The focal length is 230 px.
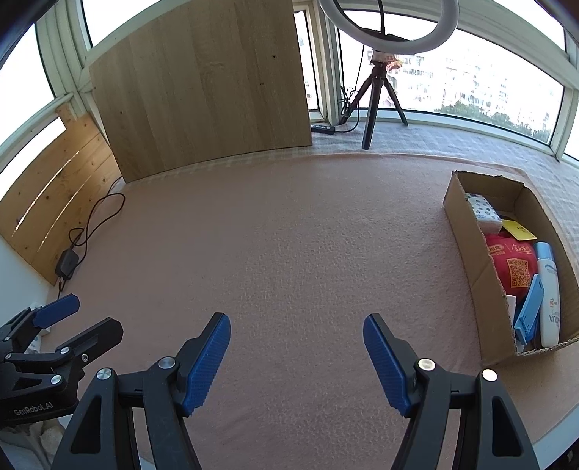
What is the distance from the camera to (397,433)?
0.138 meters

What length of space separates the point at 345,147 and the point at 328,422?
461 mm

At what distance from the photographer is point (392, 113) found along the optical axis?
51.9cm

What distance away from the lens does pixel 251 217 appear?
35.3 cm

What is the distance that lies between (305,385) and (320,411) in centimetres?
3.1

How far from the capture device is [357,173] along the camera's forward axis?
382 millimetres

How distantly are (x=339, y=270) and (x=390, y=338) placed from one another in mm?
183

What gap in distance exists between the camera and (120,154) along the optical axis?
508mm

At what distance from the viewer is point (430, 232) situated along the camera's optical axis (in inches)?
11.01

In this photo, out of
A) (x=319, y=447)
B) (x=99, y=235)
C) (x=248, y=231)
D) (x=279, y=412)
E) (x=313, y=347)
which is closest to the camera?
(x=319, y=447)

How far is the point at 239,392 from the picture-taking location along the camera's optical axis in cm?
19.3

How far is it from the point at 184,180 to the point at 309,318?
41.2cm

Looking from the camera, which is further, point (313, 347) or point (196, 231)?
point (196, 231)

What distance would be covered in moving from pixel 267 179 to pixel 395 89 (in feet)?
1.429

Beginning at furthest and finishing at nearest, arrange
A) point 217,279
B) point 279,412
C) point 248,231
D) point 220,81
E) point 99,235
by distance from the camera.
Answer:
point 99,235, point 220,81, point 248,231, point 217,279, point 279,412

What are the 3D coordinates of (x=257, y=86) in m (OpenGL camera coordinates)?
(-0.066, 0.300, -0.401)

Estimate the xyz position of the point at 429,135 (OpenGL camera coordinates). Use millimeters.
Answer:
(338, 253, -464)

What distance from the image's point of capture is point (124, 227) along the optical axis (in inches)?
16.44

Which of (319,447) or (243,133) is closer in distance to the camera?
(319,447)

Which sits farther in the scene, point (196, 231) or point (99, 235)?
point (99, 235)

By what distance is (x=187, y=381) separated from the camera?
62 mm

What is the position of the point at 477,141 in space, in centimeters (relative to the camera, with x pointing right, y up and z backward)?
(50.1, 26.9, -44.1)

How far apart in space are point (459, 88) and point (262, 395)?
0.798m
